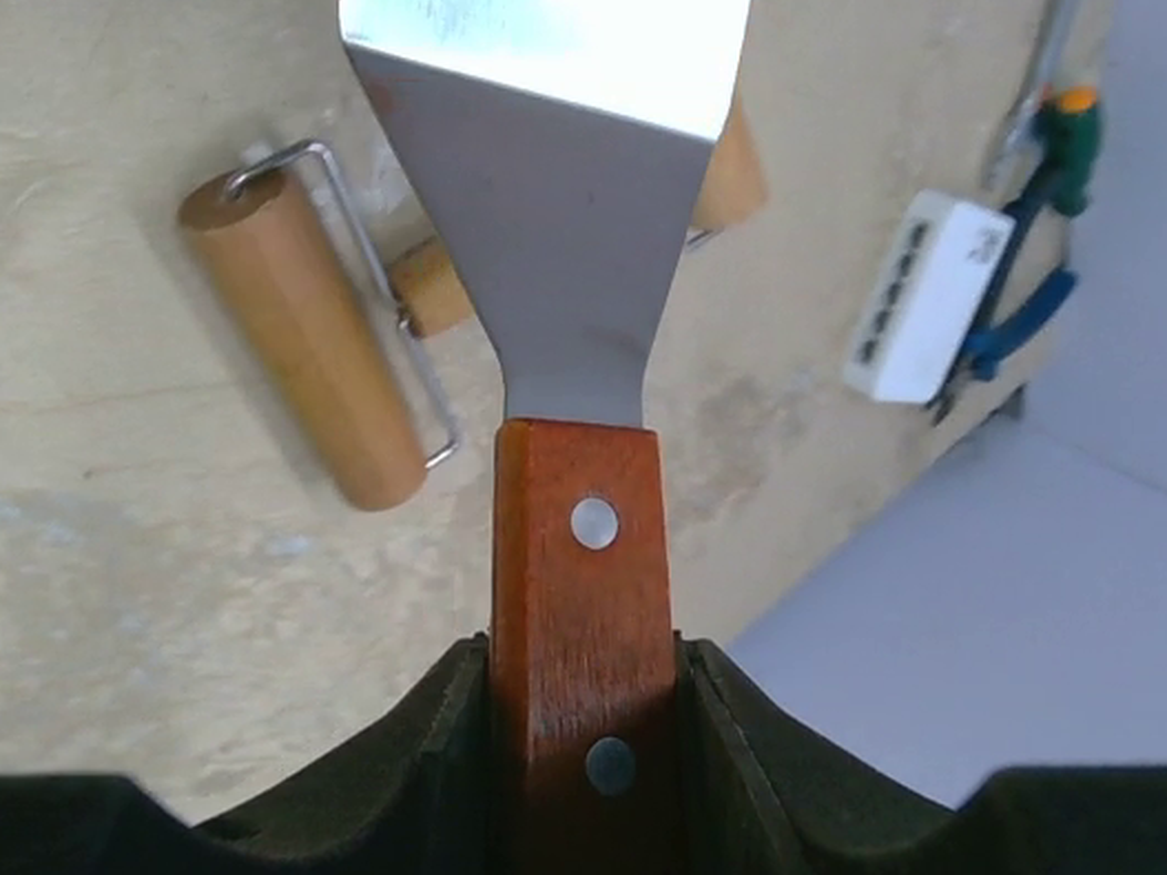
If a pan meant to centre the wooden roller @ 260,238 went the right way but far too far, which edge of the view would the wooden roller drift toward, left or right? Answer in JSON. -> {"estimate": "right"}
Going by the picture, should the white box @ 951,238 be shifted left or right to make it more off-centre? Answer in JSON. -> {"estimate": "right"}
